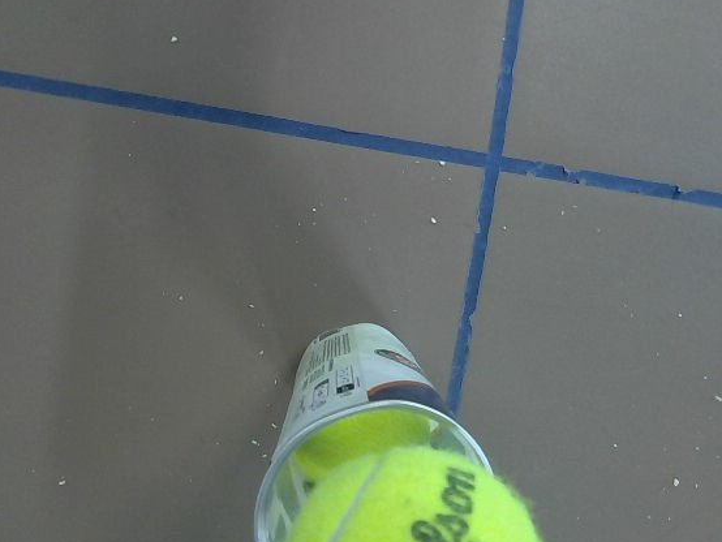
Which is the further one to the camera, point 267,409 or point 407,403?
point 267,409

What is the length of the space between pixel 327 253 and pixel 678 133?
246mm

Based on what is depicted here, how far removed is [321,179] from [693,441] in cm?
30.9

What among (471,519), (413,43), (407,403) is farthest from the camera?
(413,43)

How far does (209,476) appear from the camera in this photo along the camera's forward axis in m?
0.40

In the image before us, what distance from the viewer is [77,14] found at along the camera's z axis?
379mm

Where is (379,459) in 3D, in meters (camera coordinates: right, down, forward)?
(0.005, 0.046, 0.149)

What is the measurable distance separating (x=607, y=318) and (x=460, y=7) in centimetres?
22.7

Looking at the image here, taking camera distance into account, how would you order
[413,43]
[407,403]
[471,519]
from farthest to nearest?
[413,43], [407,403], [471,519]

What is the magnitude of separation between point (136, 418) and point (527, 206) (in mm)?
290

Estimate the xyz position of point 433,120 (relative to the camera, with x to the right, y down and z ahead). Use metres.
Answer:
(0.047, -0.098, 0.391)

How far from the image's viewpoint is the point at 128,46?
38.2 centimetres

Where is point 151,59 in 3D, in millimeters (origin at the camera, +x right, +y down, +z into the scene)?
(-133, -134, 383)

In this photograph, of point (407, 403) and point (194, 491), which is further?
point (194, 491)

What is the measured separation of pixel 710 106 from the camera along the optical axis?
0.40 m

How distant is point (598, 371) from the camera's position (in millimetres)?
406

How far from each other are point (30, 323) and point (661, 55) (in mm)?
446

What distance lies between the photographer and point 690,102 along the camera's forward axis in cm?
39.7

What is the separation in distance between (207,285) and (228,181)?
69 millimetres

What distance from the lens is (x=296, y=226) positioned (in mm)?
392

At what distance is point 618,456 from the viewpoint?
0.41m

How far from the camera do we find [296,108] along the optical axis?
0.39 metres
